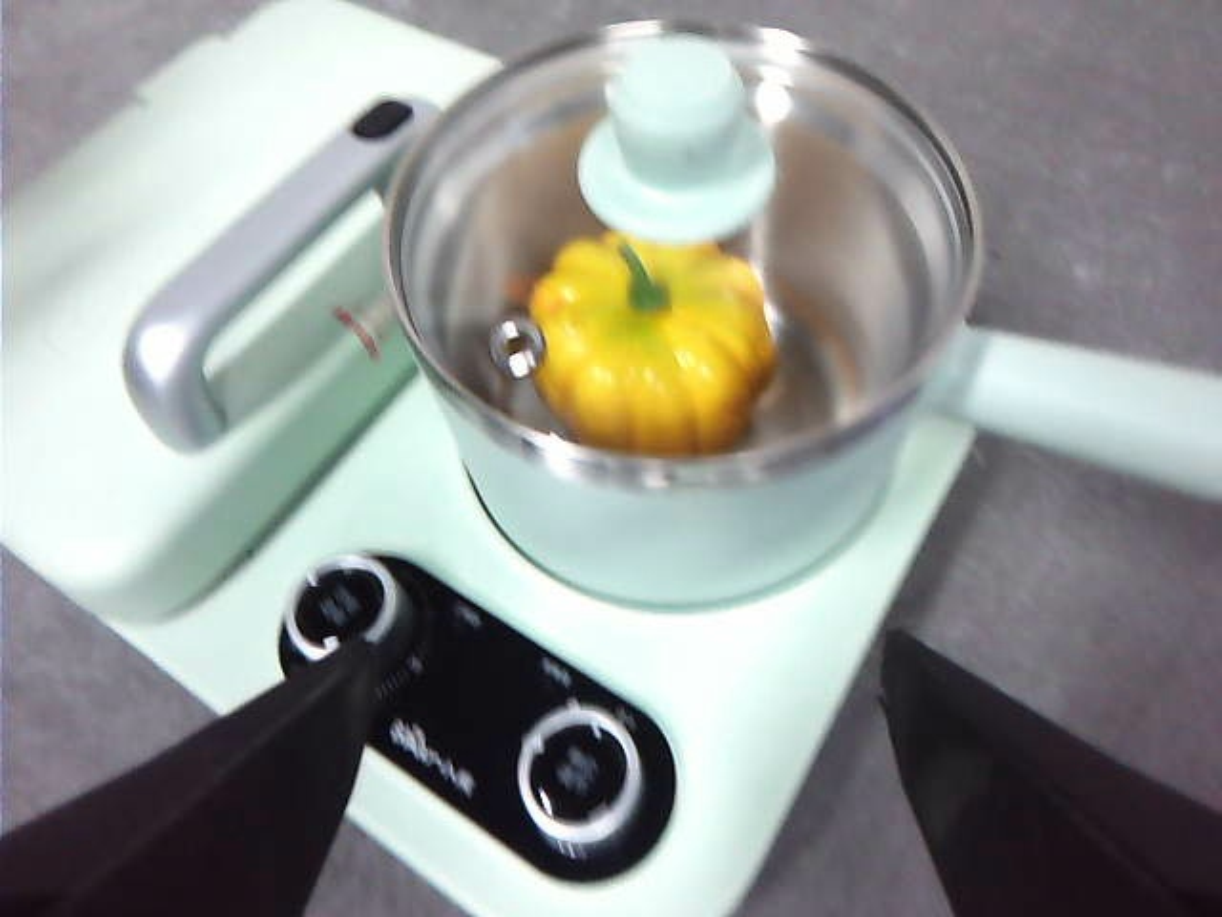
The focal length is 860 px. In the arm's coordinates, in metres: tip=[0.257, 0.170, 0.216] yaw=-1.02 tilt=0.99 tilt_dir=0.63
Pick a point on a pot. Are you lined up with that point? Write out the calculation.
Pot: pixel (688, 516)
Where the gripper would land if lowered vertically: (680, 855)
Error right in the picture ≈ 0.008 m
Error up in the picture ≈ 0.064 m
Picture right, in the arm's axes = (cos(yaw), sin(yaw)) = (cos(-1.02), sin(-1.02)) = (0.523, -0.852)
Picture up, in the arm's axes = (-sin(yaw), cos(yaw)) = (0.852, 0.523)
Move = error right × picture right + error up × picture up = 0.008 × (0.523, -0.852) + 0.064 × (0.852, 0.523) = (0.059, 0.027) m
Target = tip + move = (0.257, 0.170) + (0.059, 0.027) = (0.316, 0.197) m
Length of the move = √(0.059² + 0.027²) = 0.065 m
Lined up (within 0.02 m)? 0.065 ≥ 0.02, so no
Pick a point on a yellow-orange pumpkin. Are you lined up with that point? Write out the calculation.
Yellow-orange pumpkin: pixel (659, 354)
Where the gripper would land if lowered vertically: (680, 855)
Error right in the picture ≈ 0.001 m
Error up in the picture ≈ 0.130 m
Picture right, in the arm's axes = (cos(yaw), sin(yaw)) = (cos(-1.02), sin(-1.02)) = (0.523, -0.852)
Picture up, in the arm's axes = (-sin(yaw), cos(yaw)) = (0.852, 0.523)
Move = error right × picture right + error up × picture up = 0.001 × (0.523, -0.852) + 0.130 × (0.852, 0.523) = (0.111, 0.067) m
Target = tip + move = (0.257, 0.170) + (0.111, 0.067) = (0.368, 0.237) m
Length of the move = √(0.111² + 0.067²) = 0.130 m
Lined up (within 0.02 m)? 0.130 ≥ 0.02, so no
